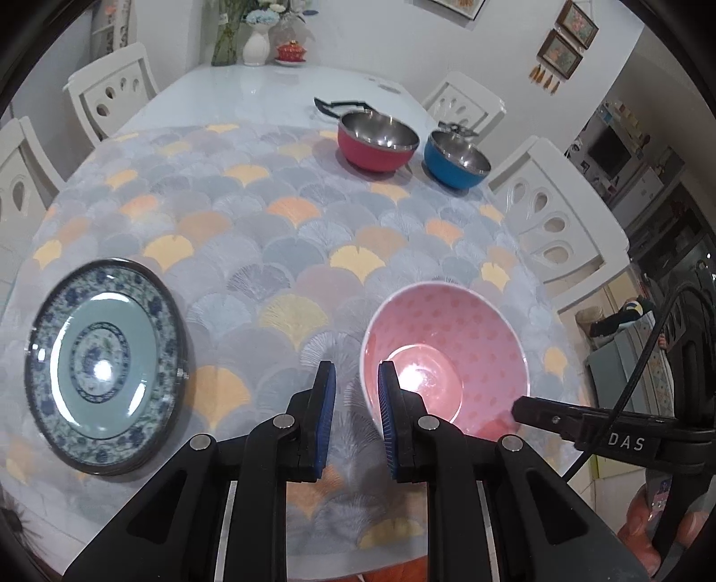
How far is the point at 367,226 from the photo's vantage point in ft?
1.000

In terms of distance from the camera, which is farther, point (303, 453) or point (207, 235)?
point (207, 235)

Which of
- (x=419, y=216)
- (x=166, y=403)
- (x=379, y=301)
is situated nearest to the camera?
(x=166, y=403)

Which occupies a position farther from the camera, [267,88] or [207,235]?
[267,88]

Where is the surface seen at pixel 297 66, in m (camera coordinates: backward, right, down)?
(-0.685, -0.200, -0.801)

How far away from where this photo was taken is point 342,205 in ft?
1.026

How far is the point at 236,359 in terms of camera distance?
19.2 centimetres

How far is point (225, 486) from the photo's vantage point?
63 mm

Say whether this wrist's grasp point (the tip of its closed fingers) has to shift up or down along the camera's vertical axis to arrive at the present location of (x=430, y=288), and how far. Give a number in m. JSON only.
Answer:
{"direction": "up", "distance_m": 0.042}

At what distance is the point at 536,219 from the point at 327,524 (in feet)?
1.918

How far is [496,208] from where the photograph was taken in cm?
42.4

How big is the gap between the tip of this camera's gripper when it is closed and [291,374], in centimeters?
8.6

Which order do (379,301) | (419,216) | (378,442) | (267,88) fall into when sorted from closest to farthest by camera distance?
(378,442) < (379,301) < (419,216) < (267,88)

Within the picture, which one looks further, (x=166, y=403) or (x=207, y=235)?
(x=207, y=235)

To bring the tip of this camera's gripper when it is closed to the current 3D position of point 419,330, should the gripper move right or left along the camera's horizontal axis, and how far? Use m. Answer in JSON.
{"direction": "right", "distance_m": 0.051}

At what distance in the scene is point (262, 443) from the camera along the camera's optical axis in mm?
67

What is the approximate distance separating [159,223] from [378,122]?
1.115ft

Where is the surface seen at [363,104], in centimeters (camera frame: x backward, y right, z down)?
(-51.4, 1.8, -44.3)

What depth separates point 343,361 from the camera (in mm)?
216

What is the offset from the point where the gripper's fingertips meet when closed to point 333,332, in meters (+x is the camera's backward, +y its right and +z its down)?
(-0.096, -0.018, -0.007)

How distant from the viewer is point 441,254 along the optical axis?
0.315 meters

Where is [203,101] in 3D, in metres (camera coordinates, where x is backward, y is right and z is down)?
(-0.413, -0.328, -0.427)

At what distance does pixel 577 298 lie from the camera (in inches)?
14.00

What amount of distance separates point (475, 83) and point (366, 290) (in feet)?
2.673

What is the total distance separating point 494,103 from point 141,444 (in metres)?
0.913

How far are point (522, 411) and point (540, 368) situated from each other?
16.6 cm

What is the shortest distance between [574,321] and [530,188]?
175.7 centimetres
